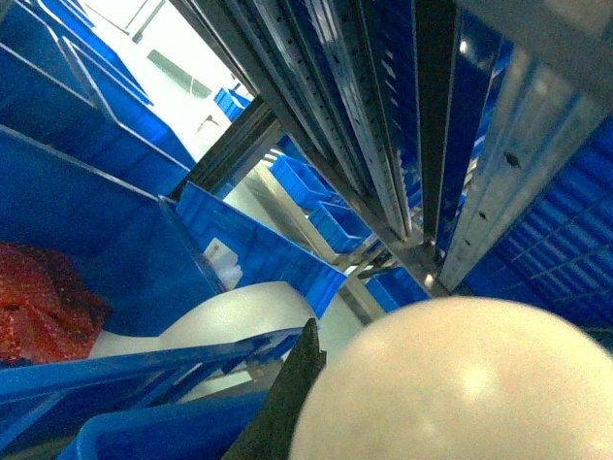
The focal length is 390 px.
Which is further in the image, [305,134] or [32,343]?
[305,134]

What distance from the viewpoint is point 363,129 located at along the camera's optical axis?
44.3 cm

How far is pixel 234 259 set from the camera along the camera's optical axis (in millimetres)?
765

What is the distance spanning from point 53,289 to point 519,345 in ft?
2.071

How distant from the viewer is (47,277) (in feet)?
1.832

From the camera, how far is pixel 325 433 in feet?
0.220

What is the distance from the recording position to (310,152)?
89.7 cm

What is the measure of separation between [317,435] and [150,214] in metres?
0.718

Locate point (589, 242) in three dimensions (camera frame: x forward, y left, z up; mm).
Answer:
(310, -230, -10)

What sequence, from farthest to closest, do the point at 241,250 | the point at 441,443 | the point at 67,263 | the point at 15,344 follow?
the point at 241,250 > the point at 67,263 > the point at 15,344 > the point at 441,443

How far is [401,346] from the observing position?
0.070 metres

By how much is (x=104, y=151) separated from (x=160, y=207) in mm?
303

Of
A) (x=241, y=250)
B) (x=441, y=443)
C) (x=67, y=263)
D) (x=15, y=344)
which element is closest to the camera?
(x=441, y=443)

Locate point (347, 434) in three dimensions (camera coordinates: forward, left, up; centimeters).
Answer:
(6.4, -0.7, -3.4)

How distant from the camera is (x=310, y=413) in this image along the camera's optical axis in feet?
0.237

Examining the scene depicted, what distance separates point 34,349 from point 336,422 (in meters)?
0.538

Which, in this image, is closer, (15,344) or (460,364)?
(460,364)

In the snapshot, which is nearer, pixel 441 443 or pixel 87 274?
pixel 441 443

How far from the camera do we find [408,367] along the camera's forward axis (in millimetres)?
67

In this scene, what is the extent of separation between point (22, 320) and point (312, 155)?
621 millimetres

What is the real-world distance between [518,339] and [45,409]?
0.312 m

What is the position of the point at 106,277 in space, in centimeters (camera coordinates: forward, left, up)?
(69.5, 35.3, -8.4)

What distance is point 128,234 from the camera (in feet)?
2.331
